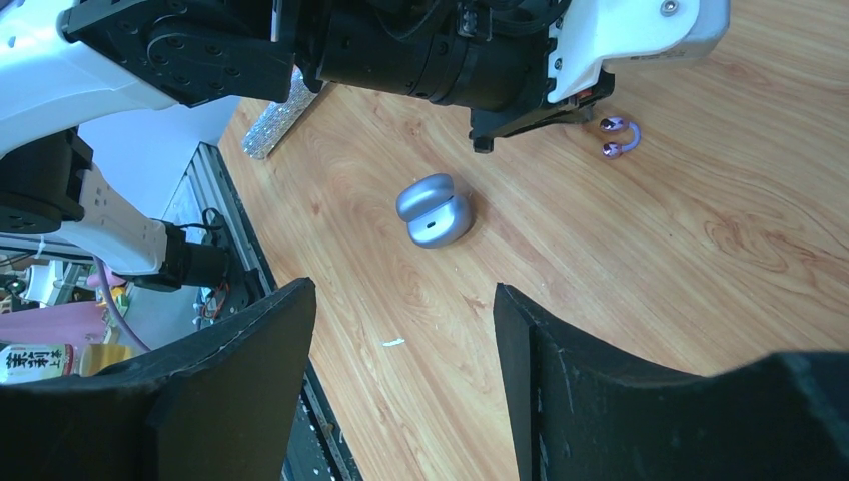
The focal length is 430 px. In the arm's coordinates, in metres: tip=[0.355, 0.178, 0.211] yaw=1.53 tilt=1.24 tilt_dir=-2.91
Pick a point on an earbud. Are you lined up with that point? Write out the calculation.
Earbud: pixel (614, 124)
Spot straight below the gripper: (590, 323)
Gap right in the image ~ 0.034 m
Gap up in the image ~ 0.137 m
Image right, in the arm's axes = (cos(yaw), sin(yaw)) = (cos(1.53), sin(1.53)) = (0.041, 0.999)
Image up, in the arm's axes = (-sin(yaw), cos(yaw)) = (-0.999, 0.041)
Move = gap right * image right + gap up * image up = 0.034 * (0.041, 0.999) + 0.137 * (-0.999, 0.041) = (-0.135, 0.040) m
Goal = tip + move = (0.355, 0.178) + (-0.135, 0.040) = (0.220, 0.218) m
Distance to move = sqrt((-0.135)**2 + 0.040**2) = 0.141 m
Lined up (within 0.02 m)? 0.141 >= 0.02, so no
